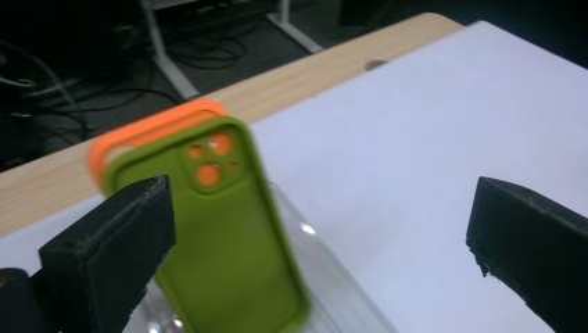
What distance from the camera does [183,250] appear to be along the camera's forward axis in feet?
0.55

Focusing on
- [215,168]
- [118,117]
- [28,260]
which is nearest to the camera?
[215,168]

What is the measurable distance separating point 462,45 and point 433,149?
0.834 ft

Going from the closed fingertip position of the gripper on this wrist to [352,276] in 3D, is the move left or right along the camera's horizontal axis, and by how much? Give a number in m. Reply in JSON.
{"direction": "right", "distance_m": 0.038}

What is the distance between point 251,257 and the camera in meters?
0.19

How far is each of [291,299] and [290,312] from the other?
0.037 ft

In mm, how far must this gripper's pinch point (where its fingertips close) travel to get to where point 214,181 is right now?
78

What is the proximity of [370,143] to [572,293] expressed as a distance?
11.07 inches

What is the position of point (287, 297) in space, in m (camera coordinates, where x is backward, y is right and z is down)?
(-0.209, -0.004, 0.091)

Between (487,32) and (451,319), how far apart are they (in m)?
0.49

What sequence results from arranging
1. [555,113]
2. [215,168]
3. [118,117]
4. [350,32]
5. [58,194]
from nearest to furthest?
[215,168] → [58,194] → [555,113] → [118,117] → [350,32]

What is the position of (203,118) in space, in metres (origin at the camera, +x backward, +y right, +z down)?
(-0.160, -0.048, -0.025)

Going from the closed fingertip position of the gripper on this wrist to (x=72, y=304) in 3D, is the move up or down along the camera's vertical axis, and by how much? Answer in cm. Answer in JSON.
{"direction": "down", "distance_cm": 1.7}

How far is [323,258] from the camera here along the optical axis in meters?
0.25

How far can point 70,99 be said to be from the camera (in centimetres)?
133.9

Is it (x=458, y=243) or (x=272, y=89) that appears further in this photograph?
(x=272, y=89)

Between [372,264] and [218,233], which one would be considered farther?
[372,264]

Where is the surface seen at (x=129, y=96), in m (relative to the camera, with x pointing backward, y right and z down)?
(-1.391, -0.764, -0.326)

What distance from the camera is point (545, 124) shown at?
1.232ft

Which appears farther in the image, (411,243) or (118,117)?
(118,117)

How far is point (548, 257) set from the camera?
6.5cm

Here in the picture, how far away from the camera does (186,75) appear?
1.51 metres

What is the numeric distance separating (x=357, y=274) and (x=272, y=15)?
1.95 metres

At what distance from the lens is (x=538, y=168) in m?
0.33

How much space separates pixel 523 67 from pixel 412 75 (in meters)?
0.19

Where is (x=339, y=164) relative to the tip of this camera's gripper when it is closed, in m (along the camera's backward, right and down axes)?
(-0.202, 0.037, -0.010)

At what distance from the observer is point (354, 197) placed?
291mm
